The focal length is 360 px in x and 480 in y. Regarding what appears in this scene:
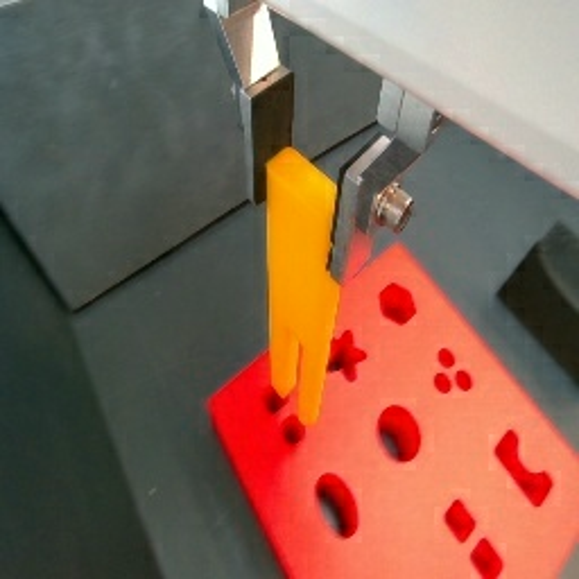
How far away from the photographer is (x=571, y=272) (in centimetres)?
42.1

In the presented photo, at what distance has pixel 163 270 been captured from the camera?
0.404 metres

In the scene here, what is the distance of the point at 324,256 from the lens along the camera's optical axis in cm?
14.5

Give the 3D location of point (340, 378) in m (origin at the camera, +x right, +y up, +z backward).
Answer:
(0.050, -0.057, -0.308)

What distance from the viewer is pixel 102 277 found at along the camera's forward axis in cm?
37.8

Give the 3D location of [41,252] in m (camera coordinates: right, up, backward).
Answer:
(-0.238, 0.029, -0.346)

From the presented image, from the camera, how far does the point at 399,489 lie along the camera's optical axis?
273 millimetres

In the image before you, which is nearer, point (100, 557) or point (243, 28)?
point (243, 28)

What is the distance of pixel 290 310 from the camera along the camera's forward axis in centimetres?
18.5

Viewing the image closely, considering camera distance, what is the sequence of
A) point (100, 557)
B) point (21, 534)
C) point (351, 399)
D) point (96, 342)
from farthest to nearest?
1. point (96, 342)
2. point (351, 399)
3. point (100, 557)
4. point (21, 534)

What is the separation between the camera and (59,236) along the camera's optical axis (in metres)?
0.352

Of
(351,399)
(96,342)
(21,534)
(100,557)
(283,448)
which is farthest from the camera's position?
(96,342)

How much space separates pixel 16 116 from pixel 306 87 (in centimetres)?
31.8

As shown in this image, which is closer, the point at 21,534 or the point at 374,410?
the point at 21,534

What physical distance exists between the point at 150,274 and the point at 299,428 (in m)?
0.217

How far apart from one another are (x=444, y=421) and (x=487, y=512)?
2.24 inches

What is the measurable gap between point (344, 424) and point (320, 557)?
0.253 ft

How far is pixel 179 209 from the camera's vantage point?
1.340ft

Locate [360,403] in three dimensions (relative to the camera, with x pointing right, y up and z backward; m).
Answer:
(0.066, -0.071, -0.300)

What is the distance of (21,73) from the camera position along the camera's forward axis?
0.314 m

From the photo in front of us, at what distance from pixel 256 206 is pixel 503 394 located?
30.8 cm

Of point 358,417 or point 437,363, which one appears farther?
point 437,363

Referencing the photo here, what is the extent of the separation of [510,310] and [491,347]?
4.9cm
